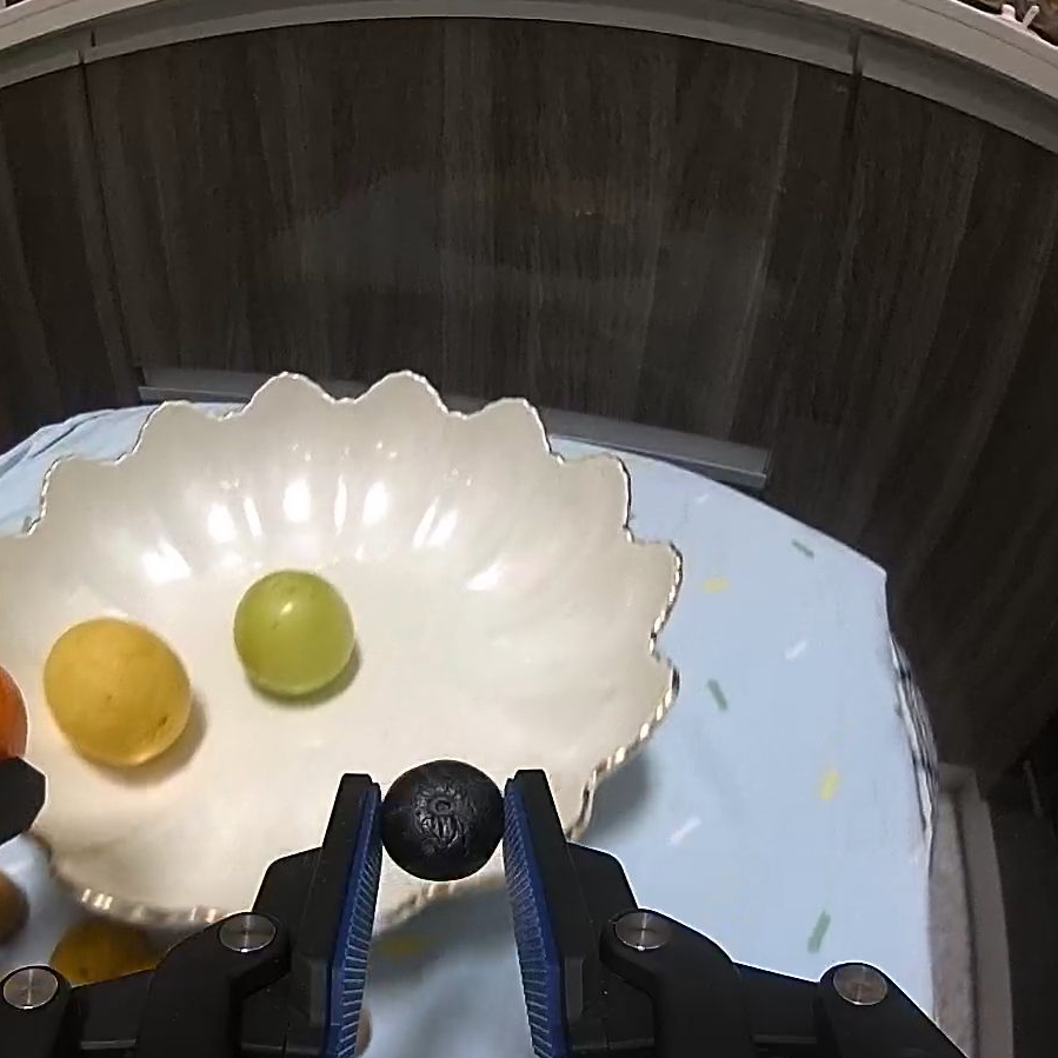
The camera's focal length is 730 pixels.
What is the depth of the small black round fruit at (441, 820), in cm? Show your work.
True size: about 2.0 cm
Opposite edges: (441, 760), (441, 880)
Size in the image = 880 - 760 = 120 px
Depth = focal length * true size / size in the image = 730 * 2.0 / 120 = 12.2 cm
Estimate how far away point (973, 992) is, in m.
0.55
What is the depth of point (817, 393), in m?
0.48
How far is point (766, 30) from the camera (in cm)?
31.7
